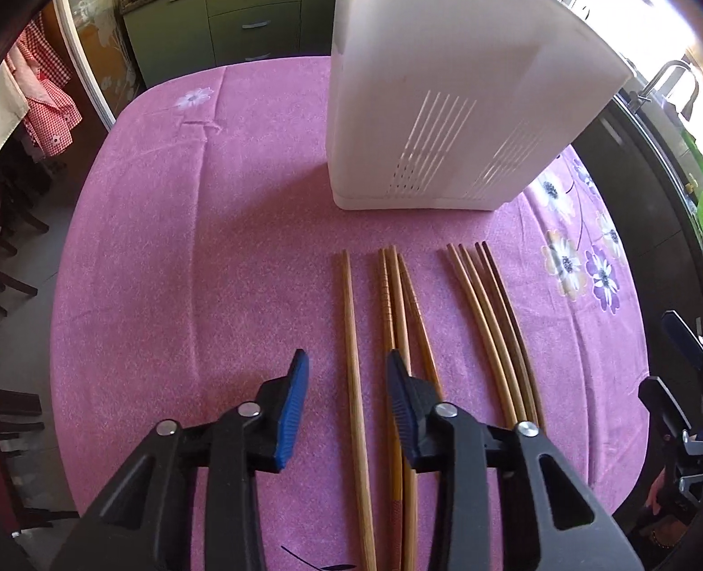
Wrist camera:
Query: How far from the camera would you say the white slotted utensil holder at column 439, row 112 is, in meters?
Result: 0.096 m.
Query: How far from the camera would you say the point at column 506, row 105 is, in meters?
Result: 0.088 m.
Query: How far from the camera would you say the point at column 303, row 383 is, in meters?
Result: 0.108 m.
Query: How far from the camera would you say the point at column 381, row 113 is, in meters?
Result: 0.096 m.
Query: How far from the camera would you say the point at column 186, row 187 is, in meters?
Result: 0.164 m.
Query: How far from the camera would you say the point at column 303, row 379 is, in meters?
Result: 0.108 m.
